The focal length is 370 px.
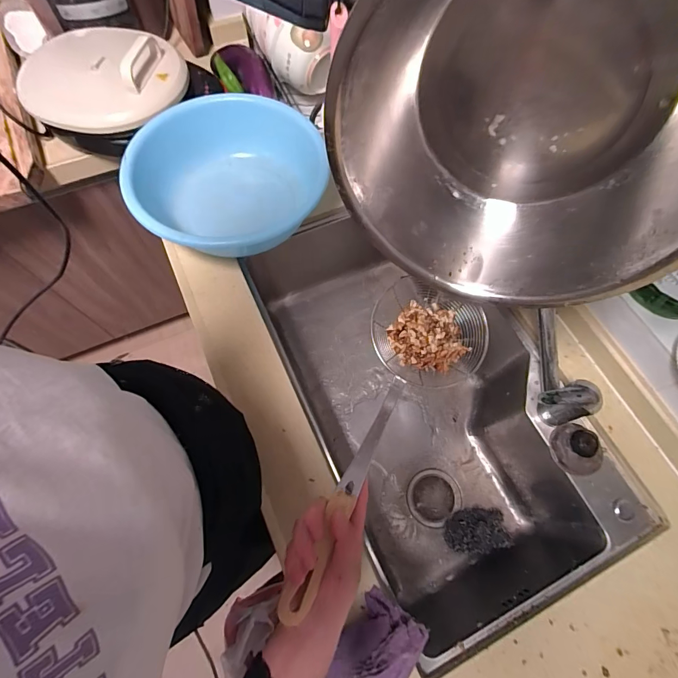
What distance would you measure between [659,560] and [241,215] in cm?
91.2

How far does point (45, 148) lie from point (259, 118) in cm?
46.3

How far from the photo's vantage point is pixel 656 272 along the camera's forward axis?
0.315 m

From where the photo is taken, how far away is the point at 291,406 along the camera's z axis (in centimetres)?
59.5

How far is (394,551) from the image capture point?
72.0cm

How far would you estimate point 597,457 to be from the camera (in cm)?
57.9

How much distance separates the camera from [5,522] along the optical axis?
0.553 feet

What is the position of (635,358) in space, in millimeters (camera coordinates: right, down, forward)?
(461, 31, 575)

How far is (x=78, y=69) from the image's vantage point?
744 millimetres

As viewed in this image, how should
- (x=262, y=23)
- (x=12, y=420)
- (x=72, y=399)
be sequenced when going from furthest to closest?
(x=262, y=23)
(x=72, y=399)
(x=12, y=420)

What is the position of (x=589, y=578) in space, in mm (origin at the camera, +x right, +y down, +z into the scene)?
(348, 332, 507)

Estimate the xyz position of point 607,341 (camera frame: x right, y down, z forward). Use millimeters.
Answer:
(438, 5, 604)

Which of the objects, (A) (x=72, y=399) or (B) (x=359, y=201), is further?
(B) (x=359, y=201)

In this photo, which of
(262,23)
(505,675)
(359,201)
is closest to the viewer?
(359,201)

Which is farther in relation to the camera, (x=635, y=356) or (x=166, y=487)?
(x=635, y=356)

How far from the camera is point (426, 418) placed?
824mm

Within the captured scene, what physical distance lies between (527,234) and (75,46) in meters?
0.944

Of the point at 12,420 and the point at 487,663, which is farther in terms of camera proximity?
the point at 487,663

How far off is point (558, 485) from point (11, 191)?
1120 millimetres

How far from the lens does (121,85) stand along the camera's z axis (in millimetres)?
720

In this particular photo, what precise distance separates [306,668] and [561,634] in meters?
0.379

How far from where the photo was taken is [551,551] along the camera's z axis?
61.1 cm

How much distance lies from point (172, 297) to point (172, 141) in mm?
623
